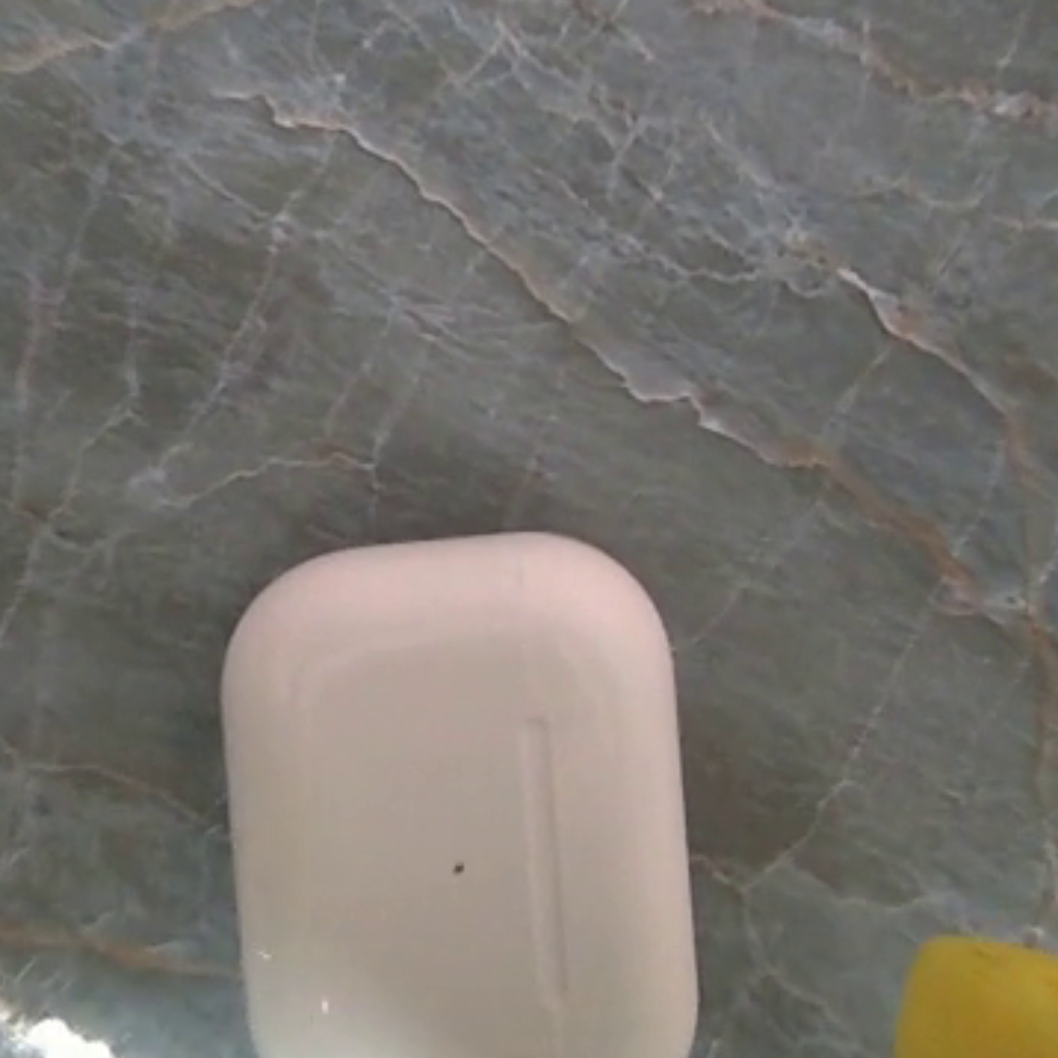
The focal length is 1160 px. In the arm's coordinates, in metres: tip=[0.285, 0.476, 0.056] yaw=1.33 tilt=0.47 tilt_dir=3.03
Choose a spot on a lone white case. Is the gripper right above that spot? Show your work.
Lone white case: at (462, 837)
Where the gripper would land: (383, 935)
Offset right in the image ≈ 0.007 m
Offset up in the image ≈ 0.009 m
Image right, in the arm's axes = (cos(yaw), sin(yaw)) = (cos(1.33), sin(1.33)) = (0.238, 0.971)
Image up, in the arm's axes = (-sin(yaw), cos(yaw)) = (-0.971, 0.238)
Move = offset right · image right + offset up · image up = 0.007 · (0.238, 0.971) + 0.009 · (-0.971, 0.238) = (-0.007, 0.009) m
Goal = tip + move = (0.285, 0.476) + (-0.007, 0.009) = (0.278, 0.485) m
Distance to move = √((-0.007)² + 0.009²) = 0.011 m
Lined up (within 0.02 m)? 0.011 < 0.02, so yes
